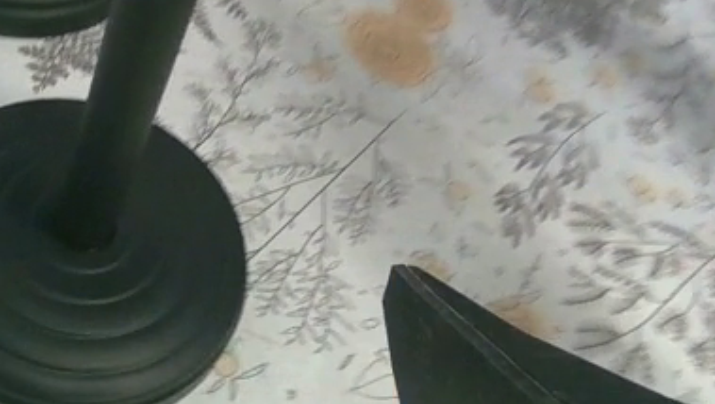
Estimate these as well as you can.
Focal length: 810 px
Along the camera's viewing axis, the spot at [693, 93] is 460 millimetres out.
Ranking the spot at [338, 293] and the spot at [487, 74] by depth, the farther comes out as the spot at [487, 74].
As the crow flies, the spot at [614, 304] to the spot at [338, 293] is 120 millimetres.
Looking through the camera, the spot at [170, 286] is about 242 millimetres away.
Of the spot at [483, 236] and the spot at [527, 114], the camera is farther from the spot at [527, 114].
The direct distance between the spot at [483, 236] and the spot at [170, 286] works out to 141 millimetres.
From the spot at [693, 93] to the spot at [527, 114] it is 119 millimetres.
